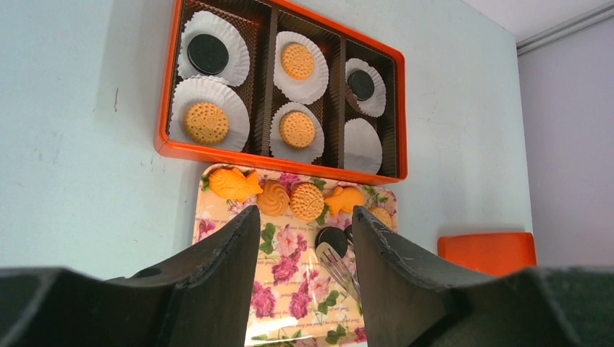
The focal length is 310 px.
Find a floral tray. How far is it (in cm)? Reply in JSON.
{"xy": [305, 314], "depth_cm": 38.8}
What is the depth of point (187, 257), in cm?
8.4
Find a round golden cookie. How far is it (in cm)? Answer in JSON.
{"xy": [205, 122], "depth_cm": 34.3}
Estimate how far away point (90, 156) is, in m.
0.29
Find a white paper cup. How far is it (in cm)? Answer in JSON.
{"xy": [303, 92], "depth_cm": 42.3}
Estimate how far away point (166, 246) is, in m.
0.32
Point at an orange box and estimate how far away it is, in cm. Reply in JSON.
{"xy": [357, 41], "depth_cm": 44.4}
